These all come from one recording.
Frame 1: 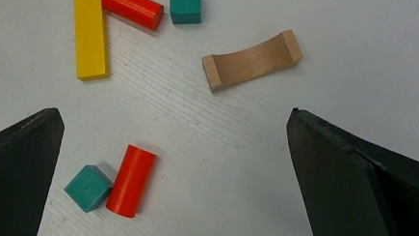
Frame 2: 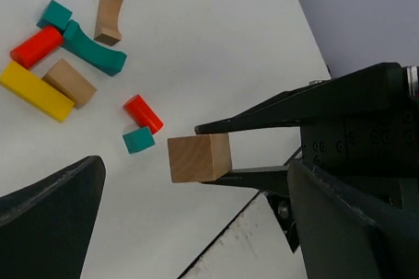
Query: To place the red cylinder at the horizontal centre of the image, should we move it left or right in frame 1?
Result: right
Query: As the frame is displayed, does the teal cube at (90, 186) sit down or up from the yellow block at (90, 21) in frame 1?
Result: down
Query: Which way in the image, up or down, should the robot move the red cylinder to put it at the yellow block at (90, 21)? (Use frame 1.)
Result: up
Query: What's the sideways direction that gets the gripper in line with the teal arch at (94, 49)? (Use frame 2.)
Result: left
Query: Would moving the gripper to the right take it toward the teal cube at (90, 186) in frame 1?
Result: no
